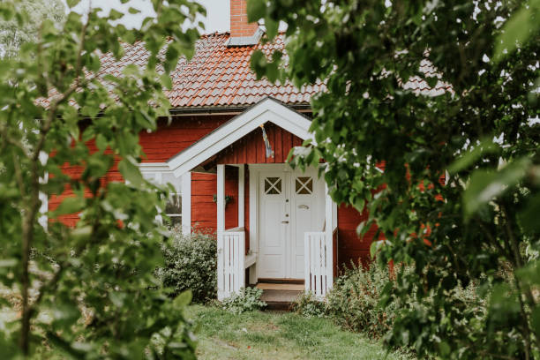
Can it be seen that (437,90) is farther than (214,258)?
No

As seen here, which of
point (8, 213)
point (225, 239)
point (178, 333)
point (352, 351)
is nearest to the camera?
point (8, 213)

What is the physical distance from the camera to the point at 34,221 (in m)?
1.13

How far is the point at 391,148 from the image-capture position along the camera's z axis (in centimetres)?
139

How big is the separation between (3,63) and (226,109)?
7.38 meters

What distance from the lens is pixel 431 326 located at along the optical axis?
5.12 ft

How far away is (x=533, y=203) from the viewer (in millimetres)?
680

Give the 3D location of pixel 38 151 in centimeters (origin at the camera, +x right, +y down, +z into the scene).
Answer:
(-68, -8, 110)

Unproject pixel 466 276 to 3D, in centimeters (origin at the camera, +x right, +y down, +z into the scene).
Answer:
(87, 43, 165)

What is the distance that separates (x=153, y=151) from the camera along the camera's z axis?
8.84 metres

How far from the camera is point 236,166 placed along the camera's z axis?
8312mm

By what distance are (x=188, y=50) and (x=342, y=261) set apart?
7253 mm

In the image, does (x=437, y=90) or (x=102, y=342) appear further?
(x=437, y=90)

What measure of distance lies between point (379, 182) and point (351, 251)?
263 inches

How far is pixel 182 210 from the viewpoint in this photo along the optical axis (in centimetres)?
877

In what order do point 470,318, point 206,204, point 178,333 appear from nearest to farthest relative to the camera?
point 178,333 < point 470,318 < point 206,204

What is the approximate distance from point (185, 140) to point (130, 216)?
7.93 meters

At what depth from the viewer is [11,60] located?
113 cm

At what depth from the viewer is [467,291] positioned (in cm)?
535

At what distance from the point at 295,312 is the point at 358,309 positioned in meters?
1.23

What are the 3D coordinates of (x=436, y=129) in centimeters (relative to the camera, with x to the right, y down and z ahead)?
(69, -21, 155)

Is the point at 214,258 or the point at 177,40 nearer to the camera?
the point at 177,40

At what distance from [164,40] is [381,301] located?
1436 mm
